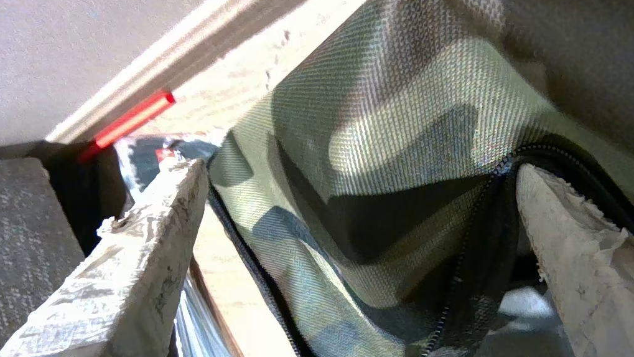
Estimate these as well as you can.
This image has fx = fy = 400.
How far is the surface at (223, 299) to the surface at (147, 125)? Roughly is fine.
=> 239 mm
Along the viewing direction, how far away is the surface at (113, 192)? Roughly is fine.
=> 559 mm
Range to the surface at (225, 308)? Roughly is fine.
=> 519 mm
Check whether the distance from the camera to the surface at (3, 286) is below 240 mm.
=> No
